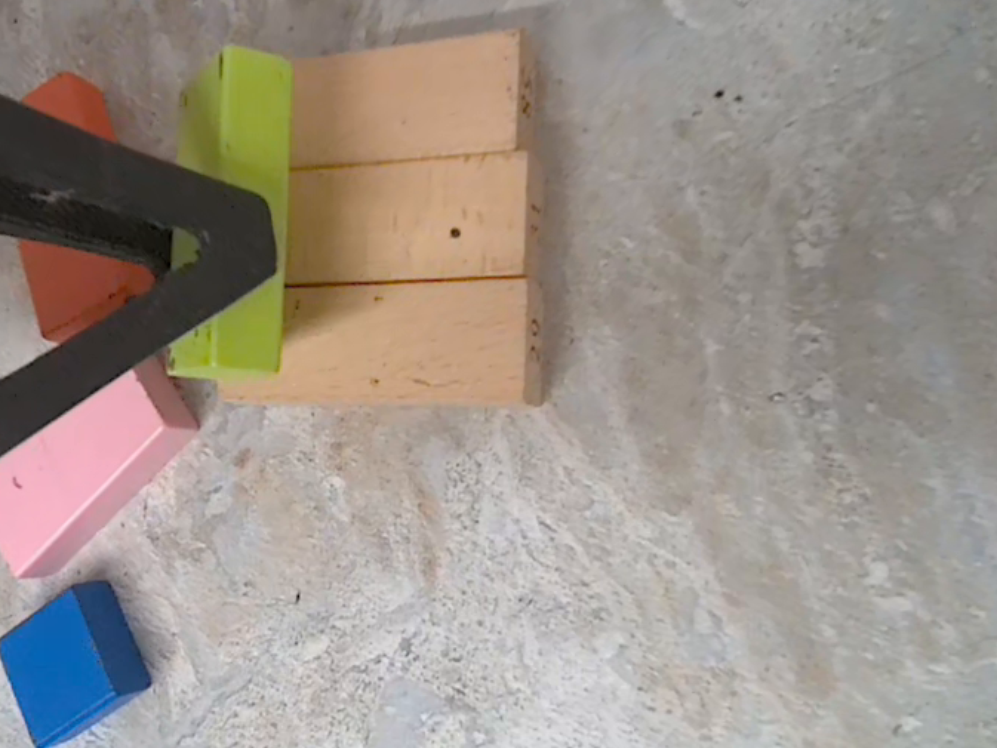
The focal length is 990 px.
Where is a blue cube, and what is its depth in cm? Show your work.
Location: (73, 658)
Edges: (12, 688), (132, 636)
Size in pixels = √((132 - 12)² + (688 - 636)²) = 131 px
Actual size ≈ 3.3 cm
Distance from the camera = focal length × actual size / size in pixels = 990 × 3.3 / 131 = 24.9 cm
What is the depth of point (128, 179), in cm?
18.0
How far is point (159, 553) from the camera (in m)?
0.26
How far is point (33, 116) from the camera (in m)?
0.17
